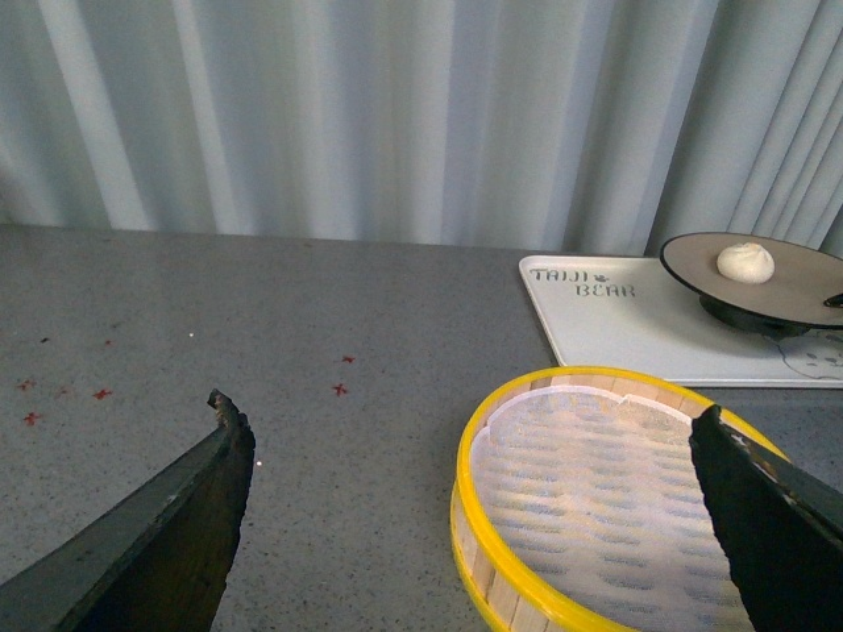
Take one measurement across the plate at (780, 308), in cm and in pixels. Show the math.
Physical size ~ 18.3 cm
Edges: (662, 262), (824, 299)
Size in pixels = sqrt((824 - 662)**2 + (299 - 262)**2) = 166 px
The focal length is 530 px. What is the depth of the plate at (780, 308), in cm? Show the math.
Depth = focal length * physical size / size in pixels = 530 * 18.3 / 166 = 58.4 cm
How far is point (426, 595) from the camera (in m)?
0.315
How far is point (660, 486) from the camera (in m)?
0.372
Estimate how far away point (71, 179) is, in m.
0.763
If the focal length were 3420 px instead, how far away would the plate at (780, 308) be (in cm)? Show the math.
Depth = focal length * physical size / size in pixels = 3420 * 18.3 / 166 = 377.0 cm
